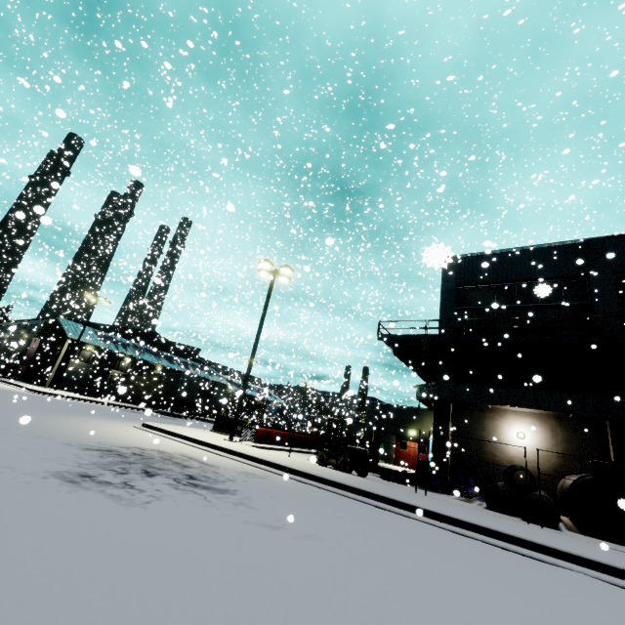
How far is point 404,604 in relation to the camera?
137 inches

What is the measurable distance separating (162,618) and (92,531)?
1847 millimetres

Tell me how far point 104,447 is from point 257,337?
9623 mm

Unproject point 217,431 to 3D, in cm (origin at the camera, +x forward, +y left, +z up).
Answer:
(1962, 598, -745)

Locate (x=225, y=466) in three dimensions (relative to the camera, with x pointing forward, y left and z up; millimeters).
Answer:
(9969, 2788, -4906)

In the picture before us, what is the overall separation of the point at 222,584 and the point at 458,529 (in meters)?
6.61

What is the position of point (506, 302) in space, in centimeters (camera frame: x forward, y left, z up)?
(1994, -1237, 65)

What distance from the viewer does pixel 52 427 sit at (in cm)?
1058

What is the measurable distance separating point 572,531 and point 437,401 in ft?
30.0

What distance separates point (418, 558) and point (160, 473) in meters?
5.68

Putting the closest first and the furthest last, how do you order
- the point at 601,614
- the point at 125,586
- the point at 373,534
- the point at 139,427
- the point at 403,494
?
the point at 125,586 < the point at 601,614 < the point at 373,534 < the point at 403,494 < the point at 139,427

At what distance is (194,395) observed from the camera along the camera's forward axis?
34812 millimetres

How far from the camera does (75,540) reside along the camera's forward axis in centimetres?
339

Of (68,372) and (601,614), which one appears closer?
(601,614)

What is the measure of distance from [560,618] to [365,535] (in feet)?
9.20

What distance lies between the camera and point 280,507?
21.1 ft

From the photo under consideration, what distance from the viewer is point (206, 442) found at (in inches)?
520

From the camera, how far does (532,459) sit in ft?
53.0

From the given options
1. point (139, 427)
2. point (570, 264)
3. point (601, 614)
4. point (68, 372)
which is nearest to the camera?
point (601, 614)

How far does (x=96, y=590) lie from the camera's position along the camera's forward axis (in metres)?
2.62

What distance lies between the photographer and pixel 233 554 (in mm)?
3828

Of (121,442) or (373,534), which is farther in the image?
(121,442)

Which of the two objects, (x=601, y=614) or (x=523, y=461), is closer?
(x=601, y=614)
